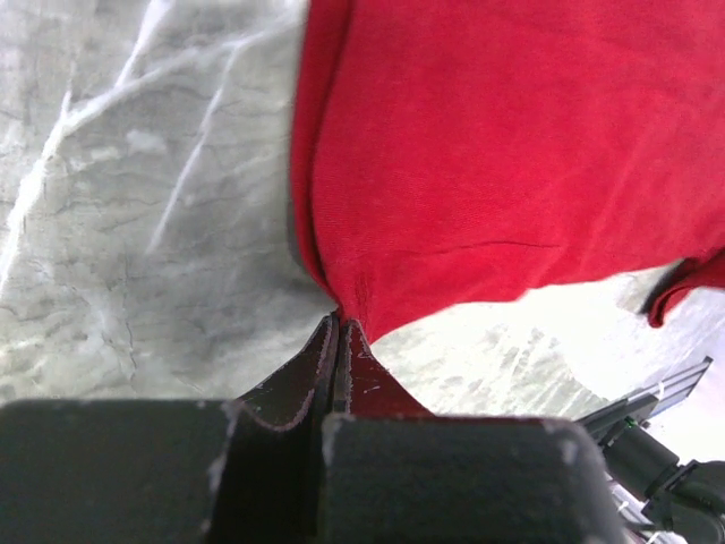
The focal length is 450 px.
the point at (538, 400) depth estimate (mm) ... 346
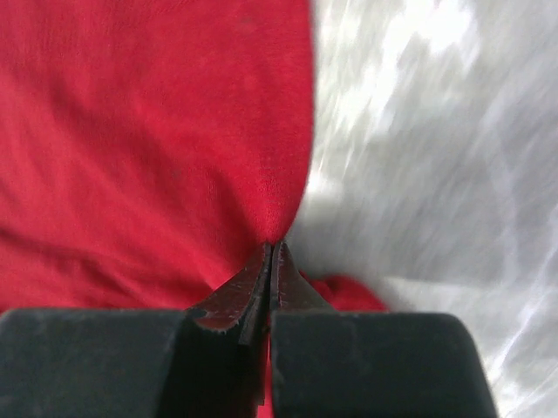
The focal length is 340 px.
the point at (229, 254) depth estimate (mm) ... 151
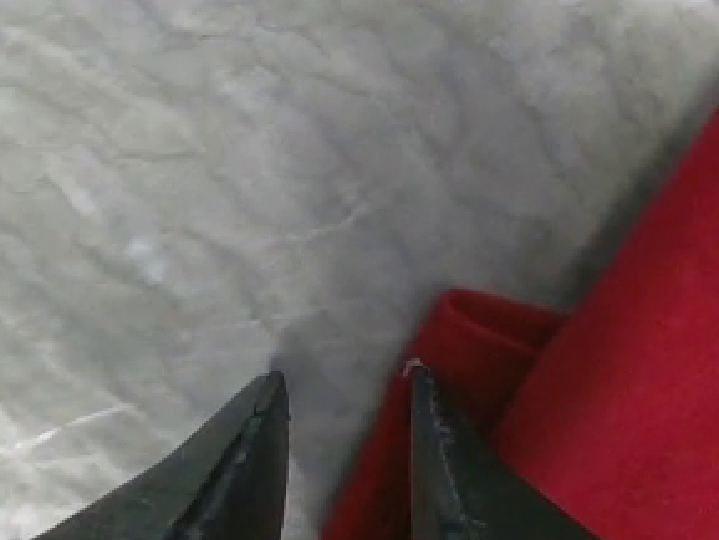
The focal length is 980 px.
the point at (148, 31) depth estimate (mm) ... 126
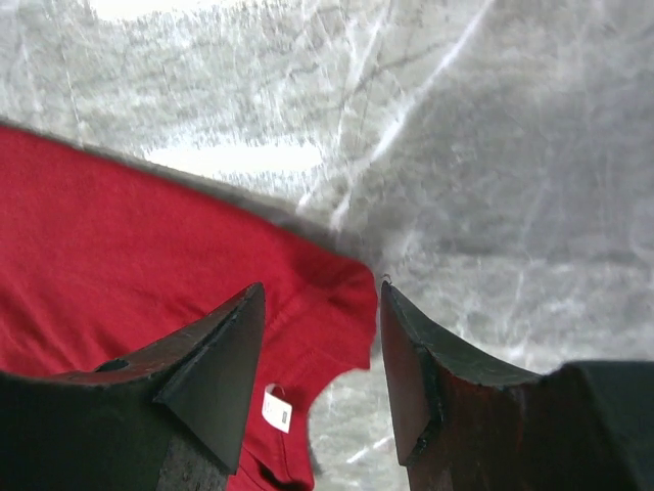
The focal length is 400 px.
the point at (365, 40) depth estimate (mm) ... 128
